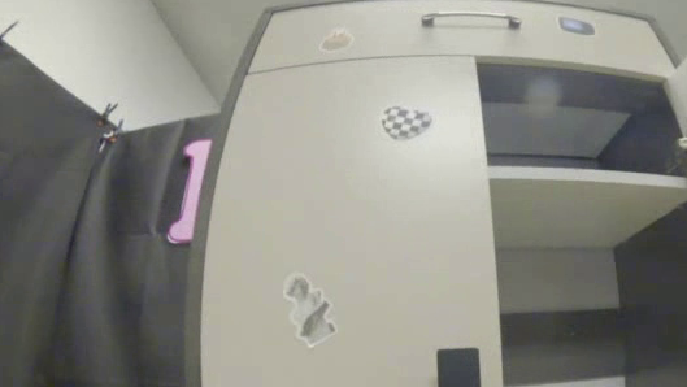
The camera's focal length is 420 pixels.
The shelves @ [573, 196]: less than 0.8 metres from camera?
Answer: Yes
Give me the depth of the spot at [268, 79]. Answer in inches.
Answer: 19.2 inches
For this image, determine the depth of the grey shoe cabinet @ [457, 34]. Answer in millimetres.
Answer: 468 millimetres
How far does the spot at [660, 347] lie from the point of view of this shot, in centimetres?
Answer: 36.9 centimetres
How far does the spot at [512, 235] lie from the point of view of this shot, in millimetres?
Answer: 532 millimetres
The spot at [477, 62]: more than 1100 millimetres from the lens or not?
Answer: No
